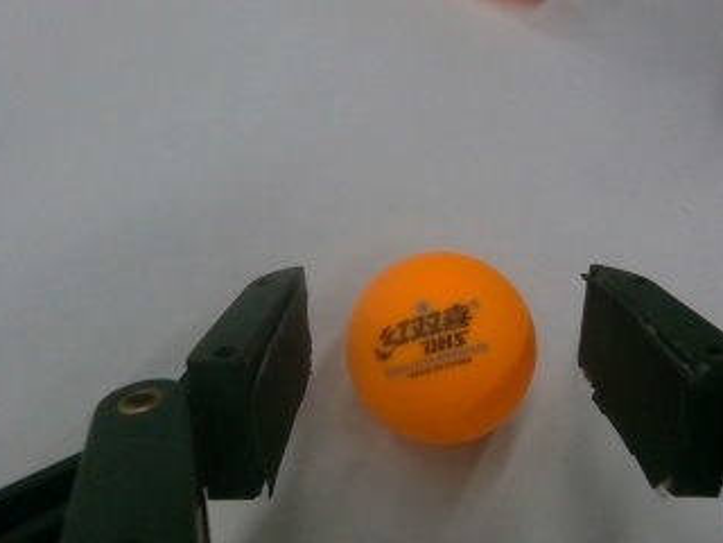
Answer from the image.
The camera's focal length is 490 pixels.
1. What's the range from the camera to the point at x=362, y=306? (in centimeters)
9.7 cm
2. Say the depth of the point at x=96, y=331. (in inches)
4.9 in
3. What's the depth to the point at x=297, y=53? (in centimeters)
19.8 cm
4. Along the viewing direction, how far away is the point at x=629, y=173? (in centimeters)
17.4 cm
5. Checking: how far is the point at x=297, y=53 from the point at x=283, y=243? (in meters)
0.095 m
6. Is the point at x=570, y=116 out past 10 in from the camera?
no
